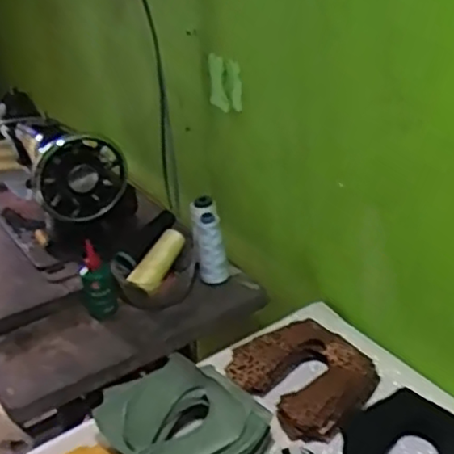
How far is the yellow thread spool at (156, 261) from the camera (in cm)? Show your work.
Edge pixels: (182, 233), (137, 287)
Actual size ≈ 10.5 cm
Size in pixels = sqrt((182 - 137)^2 + (287 - 233)^2) = 70 px
Focal length ≈ 650 px
Depth = focal length * actual size / size in pixels = 650 * 10.5 / 70 = 97.5 cm
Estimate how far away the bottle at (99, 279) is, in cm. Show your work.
Edge pixels: (88, 239), (100, 320)
Actual size ≈ 11.9 cm
Size in pixels = sqrt((100 - 88)^2 + (320 - 239)^2) = 82 px
Depth = focal length * actual size / size in pixels = 650 * 11.9 / 82 = 94.3 cm
